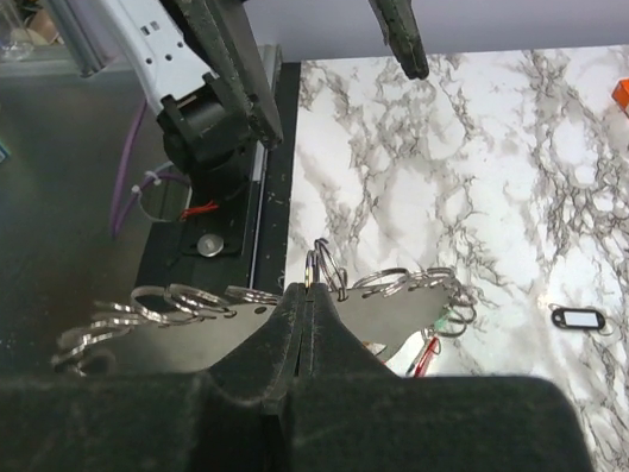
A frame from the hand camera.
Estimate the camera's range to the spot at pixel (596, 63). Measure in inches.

Around 25.6 inches

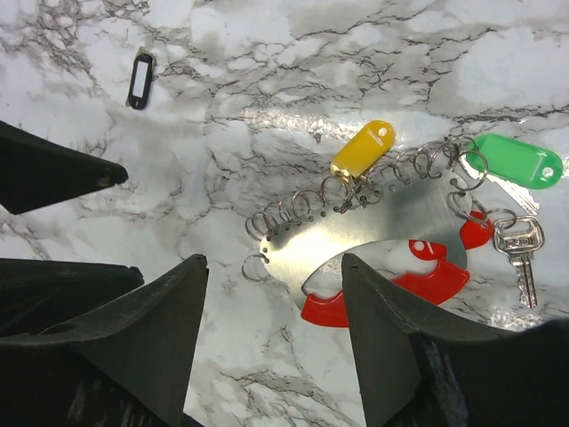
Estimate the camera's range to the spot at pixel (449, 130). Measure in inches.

Around 8.3 inches

